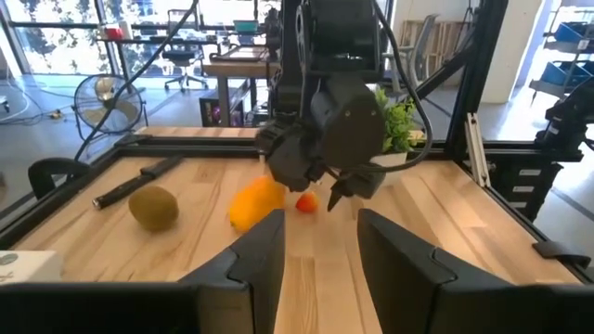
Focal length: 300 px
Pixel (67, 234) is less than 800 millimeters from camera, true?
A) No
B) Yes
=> B
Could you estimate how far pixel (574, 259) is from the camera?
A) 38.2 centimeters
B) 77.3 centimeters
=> A
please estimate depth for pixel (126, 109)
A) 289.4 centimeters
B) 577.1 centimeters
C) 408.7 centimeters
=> A
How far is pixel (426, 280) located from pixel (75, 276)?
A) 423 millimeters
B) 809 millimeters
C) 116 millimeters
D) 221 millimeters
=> A
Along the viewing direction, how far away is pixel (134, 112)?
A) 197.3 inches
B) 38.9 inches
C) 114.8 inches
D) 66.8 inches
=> C
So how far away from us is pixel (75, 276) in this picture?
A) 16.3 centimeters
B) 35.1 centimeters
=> B
